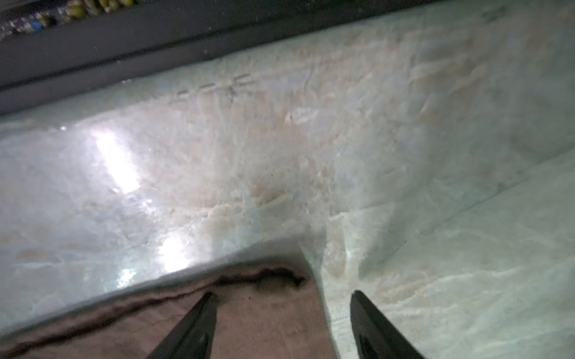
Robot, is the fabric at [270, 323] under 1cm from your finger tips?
no
